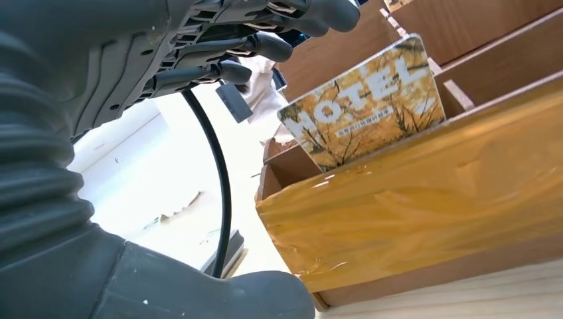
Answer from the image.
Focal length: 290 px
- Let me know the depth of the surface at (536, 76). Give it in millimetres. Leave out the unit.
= 116
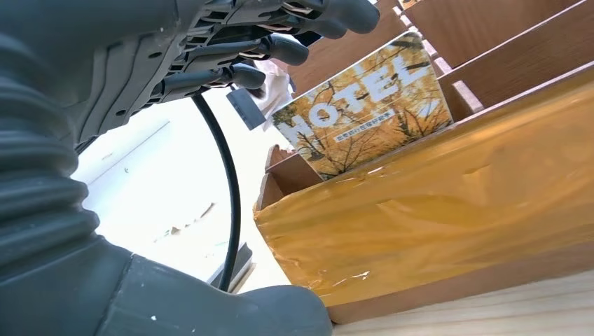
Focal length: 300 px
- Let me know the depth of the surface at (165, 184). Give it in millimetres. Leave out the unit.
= 556
